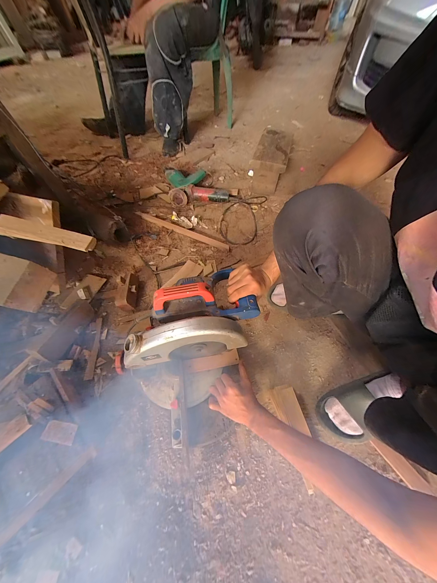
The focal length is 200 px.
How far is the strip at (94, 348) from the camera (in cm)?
59.6
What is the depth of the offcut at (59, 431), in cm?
40.3
